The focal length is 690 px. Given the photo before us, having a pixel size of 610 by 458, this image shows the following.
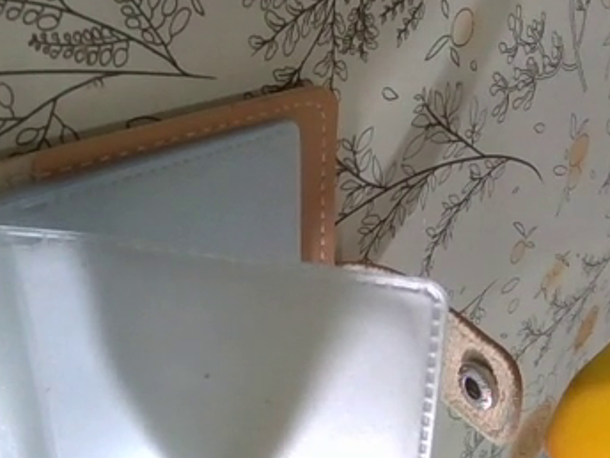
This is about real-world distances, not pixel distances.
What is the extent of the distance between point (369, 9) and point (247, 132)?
0.137ft

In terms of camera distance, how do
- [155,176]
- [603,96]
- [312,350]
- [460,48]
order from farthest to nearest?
[603,96], [460,48], [155,176], [312,350]

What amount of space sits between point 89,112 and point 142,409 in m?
0.04

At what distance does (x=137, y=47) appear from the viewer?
104 millimetres

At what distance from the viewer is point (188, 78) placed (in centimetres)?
11.2

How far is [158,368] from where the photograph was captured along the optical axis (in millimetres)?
87

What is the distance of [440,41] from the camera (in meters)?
0.16

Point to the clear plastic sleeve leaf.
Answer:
(261, 414)

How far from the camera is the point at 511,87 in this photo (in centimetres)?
18.7

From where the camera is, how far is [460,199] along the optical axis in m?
0.19

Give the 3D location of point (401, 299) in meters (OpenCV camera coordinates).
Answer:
(0.010, 0.007, 0.072)

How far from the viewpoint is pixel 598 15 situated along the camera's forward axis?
8.33 inches

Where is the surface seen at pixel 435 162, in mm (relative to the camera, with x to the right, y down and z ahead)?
(32, -16, 172)

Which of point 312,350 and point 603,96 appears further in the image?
point 603,96

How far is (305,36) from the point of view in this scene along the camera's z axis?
0.418 ft

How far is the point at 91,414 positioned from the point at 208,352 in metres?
0.02

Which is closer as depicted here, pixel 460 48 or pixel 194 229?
pixel 194 229
